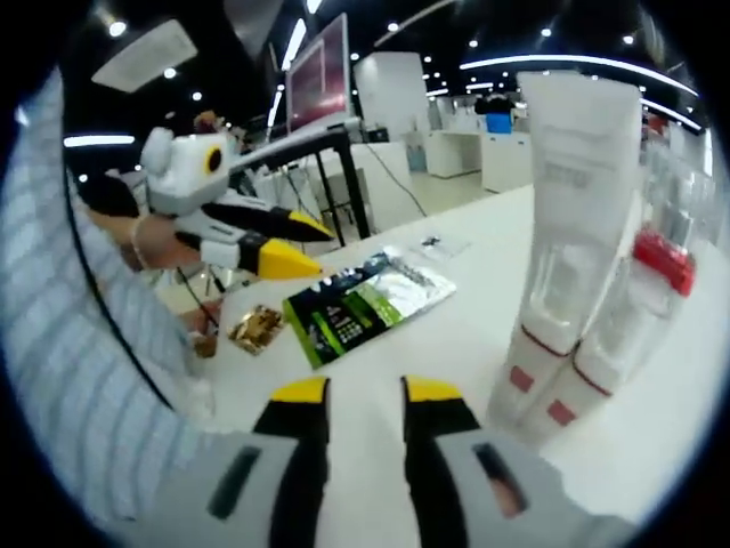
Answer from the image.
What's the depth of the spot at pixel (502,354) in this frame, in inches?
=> roughly 6.4 in
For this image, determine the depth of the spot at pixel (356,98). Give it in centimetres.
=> roughly 353.1 cm
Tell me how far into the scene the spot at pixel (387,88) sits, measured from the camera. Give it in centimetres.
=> roughly 302.5 cm
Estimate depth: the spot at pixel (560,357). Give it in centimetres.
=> roughly 7.1 cm
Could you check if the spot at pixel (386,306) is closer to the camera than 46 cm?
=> yes
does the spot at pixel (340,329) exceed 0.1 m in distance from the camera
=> yes
